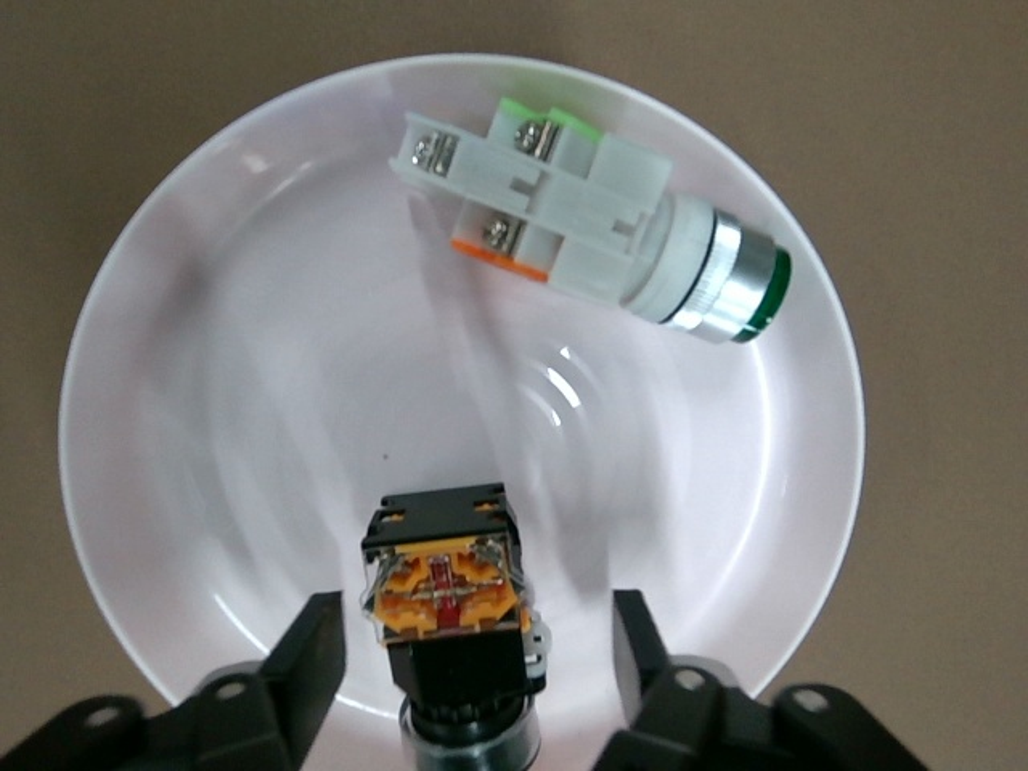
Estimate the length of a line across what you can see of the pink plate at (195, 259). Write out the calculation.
Actual span: about 18.1 cm
Edge pixels: (60, 412), (863, 412)
Span in the image = 863 - 60 = 803 px
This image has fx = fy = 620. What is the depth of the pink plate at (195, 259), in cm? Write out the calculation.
Distance from the camera = focal length * actual span / span in the image = 620 * 18.1 / 803 = 14.0 cm
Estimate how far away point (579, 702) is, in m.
0.172
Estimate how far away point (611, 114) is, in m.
0.125
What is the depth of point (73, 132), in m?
0.138
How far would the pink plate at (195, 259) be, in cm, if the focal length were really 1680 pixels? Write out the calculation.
Distance from the camera = focal length * actual span / span in the image = 1680 * 18.1 / 803 = 37.9 cm
